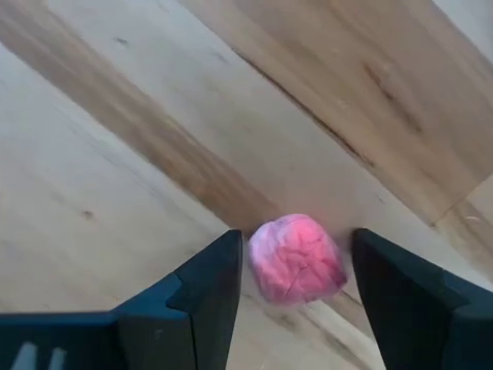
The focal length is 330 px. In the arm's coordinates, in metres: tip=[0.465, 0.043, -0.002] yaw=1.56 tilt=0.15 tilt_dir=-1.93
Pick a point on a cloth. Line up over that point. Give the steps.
Cloth: at (295, 256)
Spot straight below the gripper: (299, 244)
Offset right in the image ≈ 0.000 m
Offset up in the image ≈ 0.004 m
Image right, in the arm's axes = (cos(yaw), sin(yaw)) = (cos(1.56), sin(1.56)) = (0.011, 1.000)
Image up, in the arm's axes = (-sin(yaw), cos(yaw)) = (-1.000, 0.011)
Move = offset right × image right + offset up × image up = 0.000 × (0.011, 1.000) + 0.004 × (-1.000, 0.011) = (-0.004, 0.000) m
Goal = tip + move = (0.465, 0.043) + (-0.004, 0.000) = (0.461, 0.043) m
Distance to move = √((-0.004)² + 0.000²) = 0.004 m
Lined up already (within 0.02 m)? 0.004 < 0.02, so yes
